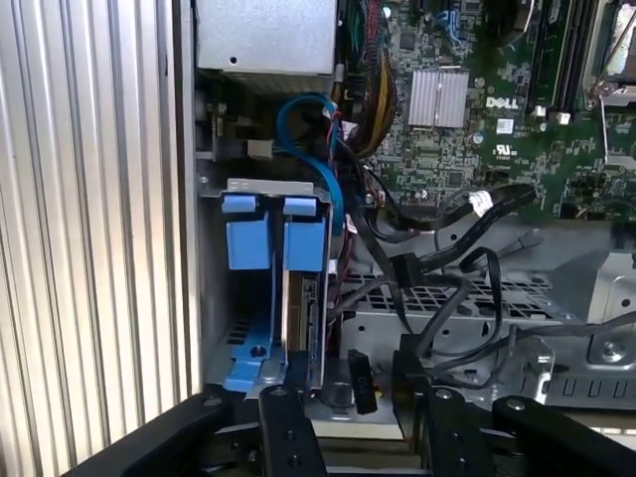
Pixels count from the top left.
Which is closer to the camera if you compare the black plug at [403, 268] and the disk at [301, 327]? the black plug
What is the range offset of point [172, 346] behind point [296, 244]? ~7.4 inches
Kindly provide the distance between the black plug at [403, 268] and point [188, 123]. ~4.6 inches
